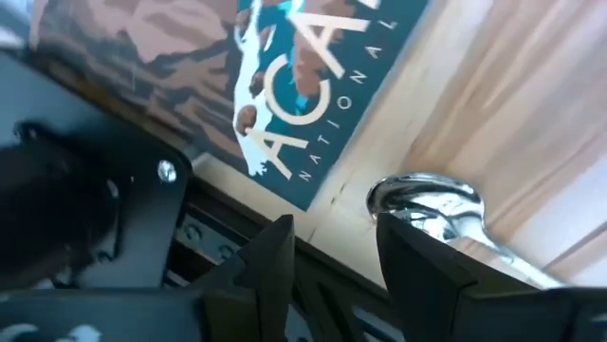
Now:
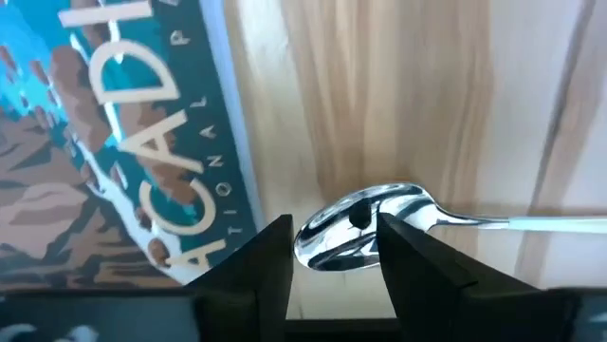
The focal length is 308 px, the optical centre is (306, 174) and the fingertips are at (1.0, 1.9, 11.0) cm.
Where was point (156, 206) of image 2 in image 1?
[276, 81]
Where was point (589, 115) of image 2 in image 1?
out of view
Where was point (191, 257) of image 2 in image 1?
[268, 139]
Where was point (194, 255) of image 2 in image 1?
[273, 138]
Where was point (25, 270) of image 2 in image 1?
[125, 62]
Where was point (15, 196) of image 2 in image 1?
out of view
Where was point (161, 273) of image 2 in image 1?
[234, 136]
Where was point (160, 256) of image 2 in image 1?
[245, 122]
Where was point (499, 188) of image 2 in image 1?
[535, 239]
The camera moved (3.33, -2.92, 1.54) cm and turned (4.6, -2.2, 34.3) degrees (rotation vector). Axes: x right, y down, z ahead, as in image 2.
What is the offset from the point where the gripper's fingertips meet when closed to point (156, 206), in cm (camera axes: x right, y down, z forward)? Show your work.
Same point in image 1: (276, 81)
Lens distortion: small
Corrected for the turn = (276, 81) rotated by (-4.6, 2.2, -34.3) degrees = (249, 135)
Disparity in x = 249 - 156 = 93 px
Pixels from centre = 249 - 306 = -57 px
Depth = (focal length * move right - pixels from centre * move ahead) / disparity = (308 * 3.33 - (-57) * 1.54) / 93 = (1025.64 - (-87.78)) / 93 = 1113.42 / 93 = 12.0 cm
Right of the camera = (x - centre x) * depth / focal length = (156 - 306) * 12.0 / 308 = -5.8 cm
Down from the camera = (y - centre y) * depth / focal length = (206 - 174) * 12.0 / 308 = 1.2 cm
From the fingertips = (right, down, depth) - fingertips = (-5.8, 1.2, 12.0) - (1.0, 1.9, 11.0) = (-6.8, -0.7, 1.0) cm
Would closing now pinch that exact spot? no
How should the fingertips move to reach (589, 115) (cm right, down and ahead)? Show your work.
Same point in image 1: out of view, so can't triangulate
Estimated depth: about 9.5 cm
Right of the camera: about 8.9 cm
Down from the camera: about -1.8 cm
From the fingertips = (right, down, depth) - fingertips = (8.9, -1.8, 9.5) - (1.0, 1.9, 11.0) = (7.9, -3.7, -1.5) cm
Would closing now pinch that exact spot? no
